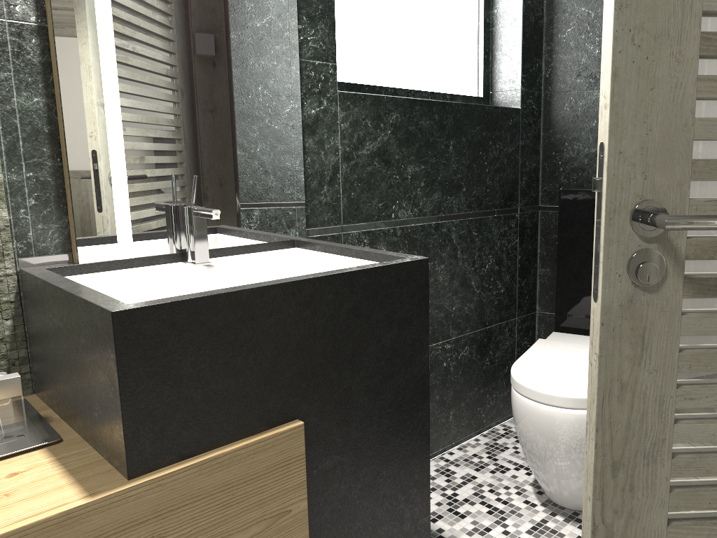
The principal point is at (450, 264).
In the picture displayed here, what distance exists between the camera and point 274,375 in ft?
4.39

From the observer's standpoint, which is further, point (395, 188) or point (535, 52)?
point (535, 52)

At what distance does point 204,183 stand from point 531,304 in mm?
1835

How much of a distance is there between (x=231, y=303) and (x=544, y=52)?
2.23m

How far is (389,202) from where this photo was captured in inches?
92.4

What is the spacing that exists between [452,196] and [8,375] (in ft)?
5.59

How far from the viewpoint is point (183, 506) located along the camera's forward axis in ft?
3.92

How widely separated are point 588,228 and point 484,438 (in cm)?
110

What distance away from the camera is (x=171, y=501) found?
1176mm

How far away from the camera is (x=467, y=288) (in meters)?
2.75

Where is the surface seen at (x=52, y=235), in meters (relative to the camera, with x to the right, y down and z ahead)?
(-1.00, -0.07, 1.54)

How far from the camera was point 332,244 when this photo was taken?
6.24 ft

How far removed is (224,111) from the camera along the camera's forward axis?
1.78 m

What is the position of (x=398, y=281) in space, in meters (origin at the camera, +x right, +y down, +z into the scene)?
(-0.13, 0.05, 1.58)

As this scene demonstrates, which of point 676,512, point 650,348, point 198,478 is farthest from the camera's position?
point 198,478

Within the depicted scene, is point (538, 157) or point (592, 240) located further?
point (538, 157)

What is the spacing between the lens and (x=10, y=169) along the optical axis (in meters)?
1.46

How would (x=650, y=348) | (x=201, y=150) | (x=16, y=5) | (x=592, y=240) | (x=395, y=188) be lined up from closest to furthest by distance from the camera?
(x=650, y=348)
(x=16, y=5)
(x=201, y=150)
(x=395, y=188)
(x=592, y=240)

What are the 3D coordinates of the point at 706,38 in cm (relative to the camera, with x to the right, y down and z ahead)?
(40, -36, 96)

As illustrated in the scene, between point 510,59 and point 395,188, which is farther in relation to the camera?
point 510,59

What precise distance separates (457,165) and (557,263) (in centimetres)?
67

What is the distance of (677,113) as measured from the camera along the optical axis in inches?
38.5

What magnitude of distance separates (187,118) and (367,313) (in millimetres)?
767
